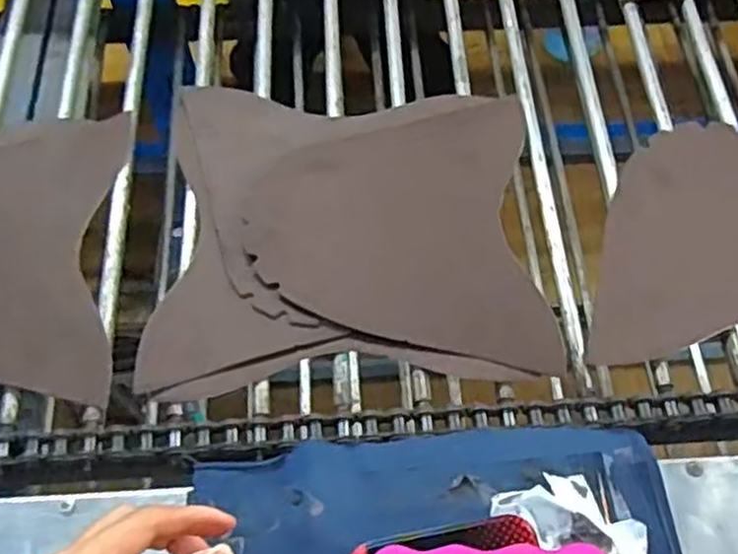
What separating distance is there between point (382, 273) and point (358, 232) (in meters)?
0.04

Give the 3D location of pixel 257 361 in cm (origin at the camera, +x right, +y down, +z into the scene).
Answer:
(-7.8, 6.4, 54.3)

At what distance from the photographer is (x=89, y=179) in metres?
0.64

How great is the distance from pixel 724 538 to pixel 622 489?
0.07 meters

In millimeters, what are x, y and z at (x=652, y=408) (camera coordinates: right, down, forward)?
(200, 96, 525)

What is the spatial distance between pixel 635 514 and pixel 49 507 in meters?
0.36

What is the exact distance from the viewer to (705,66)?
71.0 centimetres

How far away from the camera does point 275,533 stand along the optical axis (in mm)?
445

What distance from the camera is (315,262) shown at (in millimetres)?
587

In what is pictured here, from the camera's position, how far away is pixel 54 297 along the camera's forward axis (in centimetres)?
57.9

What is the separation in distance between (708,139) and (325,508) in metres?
0.45

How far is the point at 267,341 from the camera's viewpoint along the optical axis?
550mm

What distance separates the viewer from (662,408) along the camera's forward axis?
523 mm

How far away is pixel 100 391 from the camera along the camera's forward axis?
53.6cm

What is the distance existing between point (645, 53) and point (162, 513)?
1.955ft

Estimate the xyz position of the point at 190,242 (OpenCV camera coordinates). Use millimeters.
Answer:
(-137, -21, 611)

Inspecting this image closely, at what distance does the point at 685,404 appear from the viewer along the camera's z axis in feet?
1.73
